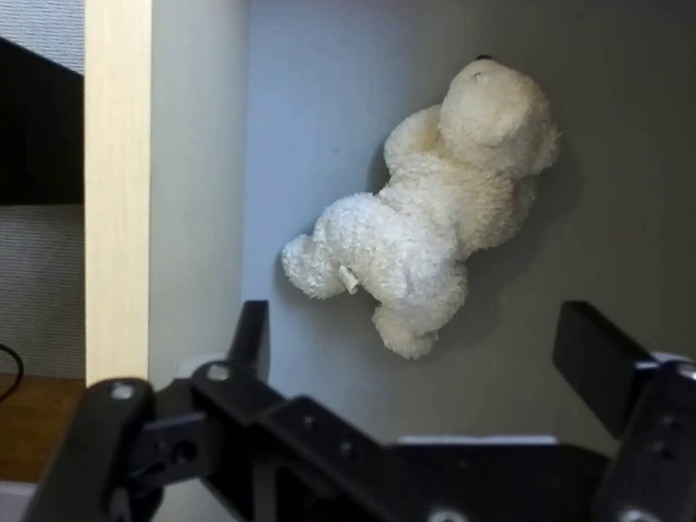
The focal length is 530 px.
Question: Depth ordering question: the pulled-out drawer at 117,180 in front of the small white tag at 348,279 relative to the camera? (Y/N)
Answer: Y

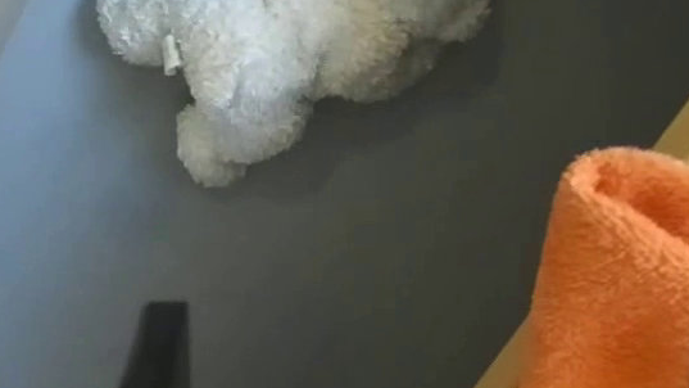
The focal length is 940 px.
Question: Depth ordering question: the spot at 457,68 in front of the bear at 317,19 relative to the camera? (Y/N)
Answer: N

